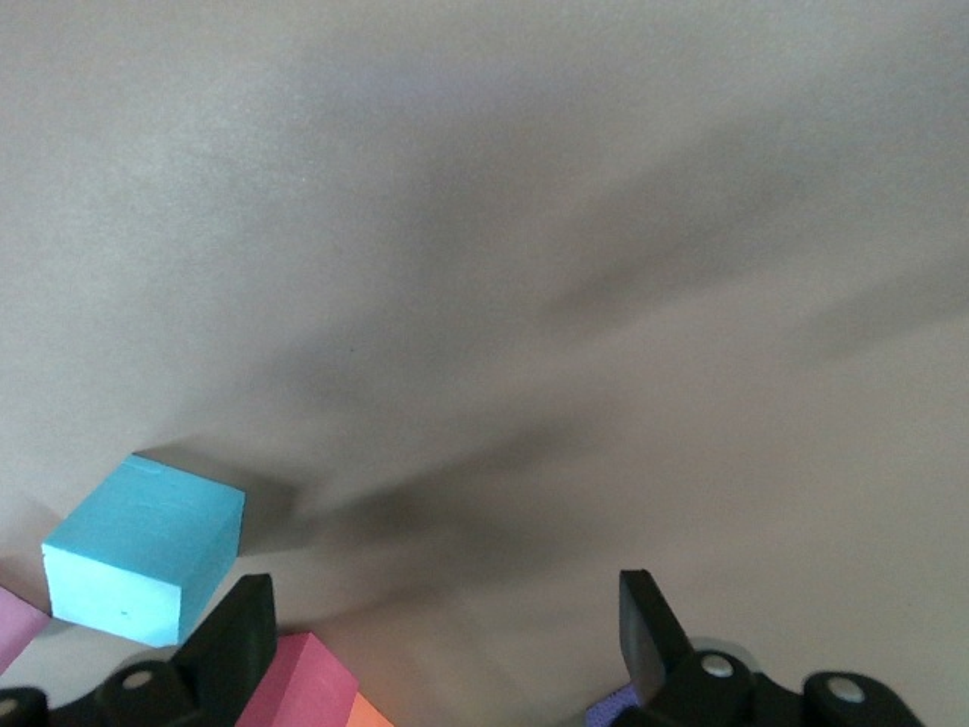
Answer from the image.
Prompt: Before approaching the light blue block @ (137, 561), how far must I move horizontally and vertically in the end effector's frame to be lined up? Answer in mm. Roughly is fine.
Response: Go 142 millimetres left and 36 millimetres down.

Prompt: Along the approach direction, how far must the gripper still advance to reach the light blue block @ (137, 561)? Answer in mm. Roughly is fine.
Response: 89 millimetres more.

